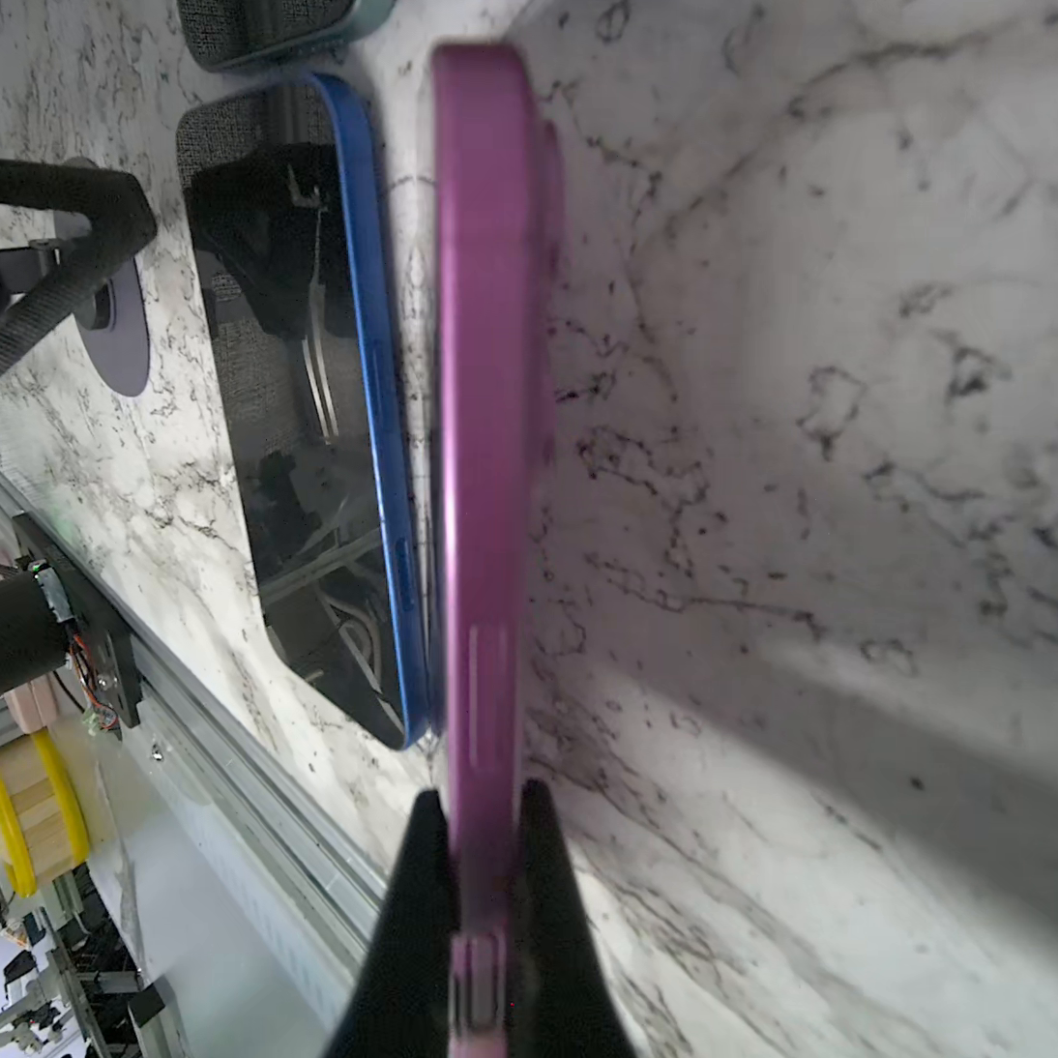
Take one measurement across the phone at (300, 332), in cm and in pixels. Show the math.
True size ≈ 14.3 cm
Edge pixels: (267, 88), (354, 720)
Apparent size = √((354 - 267)² + (720 - 88)²) = 638 px
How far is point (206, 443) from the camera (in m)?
0.22
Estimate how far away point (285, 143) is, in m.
0.13
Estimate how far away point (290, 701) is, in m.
0.23
